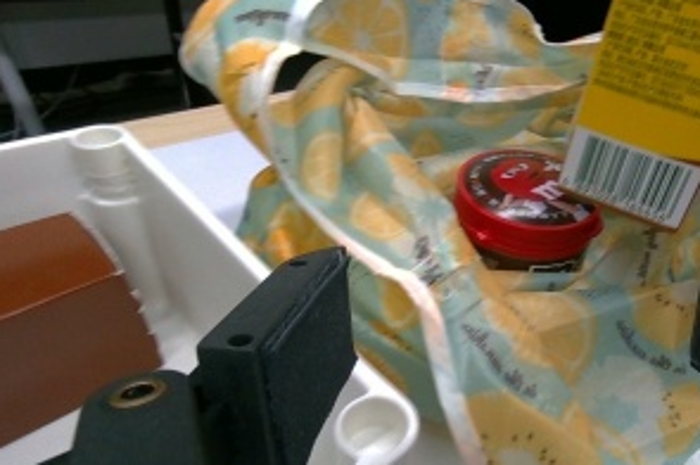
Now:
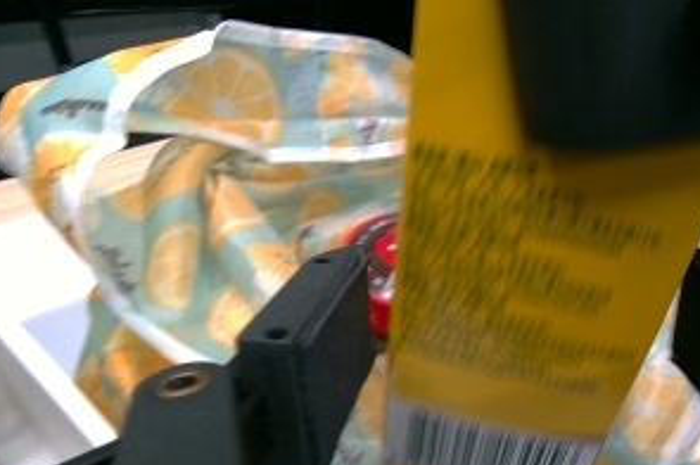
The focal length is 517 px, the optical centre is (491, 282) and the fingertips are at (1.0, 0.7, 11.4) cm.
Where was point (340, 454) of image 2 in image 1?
[466, 334]
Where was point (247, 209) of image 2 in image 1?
[381, 127]
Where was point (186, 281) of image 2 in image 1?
[333, 178]
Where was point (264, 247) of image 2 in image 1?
[399, 158]
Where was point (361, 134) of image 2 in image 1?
[476, 78]
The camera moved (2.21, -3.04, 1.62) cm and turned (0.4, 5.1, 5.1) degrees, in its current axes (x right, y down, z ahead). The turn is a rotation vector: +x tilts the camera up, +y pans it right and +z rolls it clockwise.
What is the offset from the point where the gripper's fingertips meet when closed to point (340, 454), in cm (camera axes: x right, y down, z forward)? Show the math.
Match in image 1: (466, 334)
Lens distortion: small
Corrected for the turn = (466, 334) rotated by (-0.4, -5.1, -5.1) degrees = (425, 342)
Disparity in y = 342 - 454 = -112 px
Pixels from centre = 342 - 282 = 60 px
Depth = (focal length * move down - pixels from centre * move ahead) / disparity = (517 * (-3.04) - 60 * 1.62) / (-112) = (-1571.68 - 97.2) / (-112) = -1668.88 / (-112) = 14.9 cm
Right of the camera = (x - centre x) * depth / focal length = (340 - 491) * 14.9 / 517 = -4.4 cm
Down from the camera = (y - centre y) * depth / focal length = (454 - 282) * 14.9 / 517 = 5.0 cm
From the fingertips = (right, down, depth) - fingertips = (-4.4, 5.0, 14.9) - (1.0, 0.7, 11.4) = (-5.4, 4.3, 3.5) cm
If I closed now, would that point be between the fingertips? no
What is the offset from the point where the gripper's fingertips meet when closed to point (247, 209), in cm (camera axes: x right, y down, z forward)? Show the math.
Match in image 1: (381, 127)
Lens distortion: small
Corrected for the turn = (381, 127) rotated by (-0.4, -5.1, -5.1) degrees = (319, 140)
Disparity in x = 319 - 247 = 72 px
Pixels from centre = 319 - 491 = -172 px
Depth = (focal length * move right - pixels from centre * move ahead) / disparity = (517 * 2.21 - (-172) * 1.62) / 72 = (1142.57 - (-278.64)) / 72 = 1421.21 / 72 = 19.7 cm
Right of the camera = (x - centre x) * depth / focal length = (247 - 491) * 19.7 / 517 = -9.3 cm
Down from the camera = (y - centre y) * depth / focal length = (209 - 282) * 19.7 / 517 = -2.8 cm
From the fingertips = (right, down, depth) - fingertips = (-9.3, -2.8, 19.7) - (1.0, 0.7, 11.4) = (-10.3, -3.5, 8.3) cm
If I closed now, would that point be between the fingertips? no
